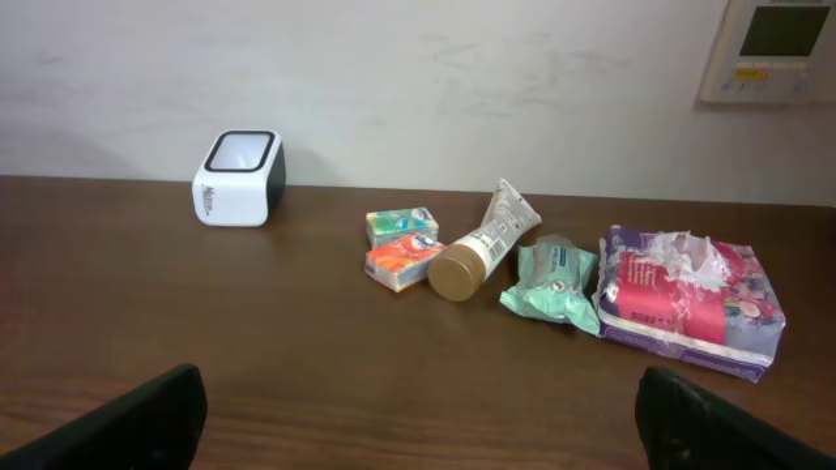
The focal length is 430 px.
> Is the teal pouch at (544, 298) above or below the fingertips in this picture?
above
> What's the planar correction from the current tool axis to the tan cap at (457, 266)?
right: 38 mm / down: 117 mm
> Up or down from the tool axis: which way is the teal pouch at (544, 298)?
down
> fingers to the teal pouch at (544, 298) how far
approx. 278 mm
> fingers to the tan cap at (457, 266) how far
approx. 294 mm
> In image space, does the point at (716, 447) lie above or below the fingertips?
below
